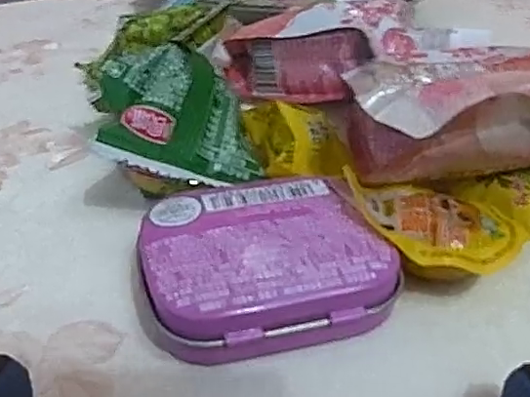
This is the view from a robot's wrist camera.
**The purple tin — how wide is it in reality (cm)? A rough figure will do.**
around 5 cm

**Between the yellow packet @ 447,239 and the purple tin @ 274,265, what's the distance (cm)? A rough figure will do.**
around 4 cm

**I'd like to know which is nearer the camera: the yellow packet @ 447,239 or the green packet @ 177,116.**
the yellow packet

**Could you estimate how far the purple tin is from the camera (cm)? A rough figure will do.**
around 13 cm

